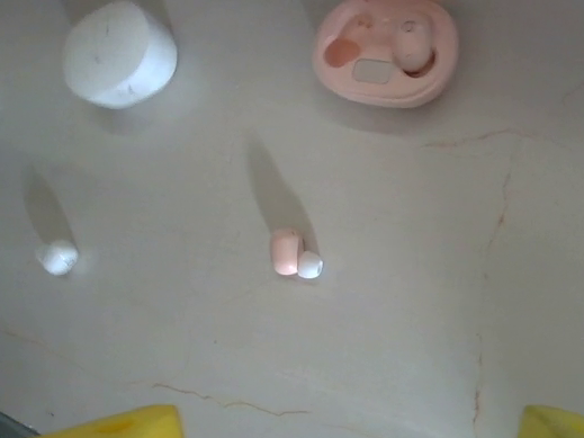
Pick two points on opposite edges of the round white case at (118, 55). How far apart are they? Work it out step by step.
Physical span ≈ 5.9 cm
Endpoints: (67, 83), (169, 28)
Apparent span = √((169 − 67)² + (83 − 28)²) = 116 px
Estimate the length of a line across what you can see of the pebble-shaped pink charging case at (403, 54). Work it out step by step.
Physical span ≈ 5.9 cm
Endpoints: (314, 54), (458, 54)
Apparent span = 458 − 314 = 144 px
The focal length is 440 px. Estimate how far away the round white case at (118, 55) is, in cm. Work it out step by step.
Depth = focal length × physical span ÷ apparent span = 440 × 5.9 ÷ 116 = 22.4 cm
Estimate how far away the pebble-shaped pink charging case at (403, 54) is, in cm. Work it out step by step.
Depth = focal length × physical span ÷ apparent span = 440 × 5.9 ÷ 144 = 18.0 cm
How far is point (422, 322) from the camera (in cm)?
18.9
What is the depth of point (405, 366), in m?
0.192
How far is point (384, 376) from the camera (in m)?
0.195
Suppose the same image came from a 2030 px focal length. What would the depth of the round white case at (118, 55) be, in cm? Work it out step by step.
Depth = focal length × physical span ÷ apparent span = 2030 × 5.9 ÷ 116 = 103.2 cm
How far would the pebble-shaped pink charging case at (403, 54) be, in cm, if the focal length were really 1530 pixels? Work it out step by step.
Depth = focal length × physical span ÷ apparent span = 1530 × 5.9 ÷ 144 = 62.7 cm
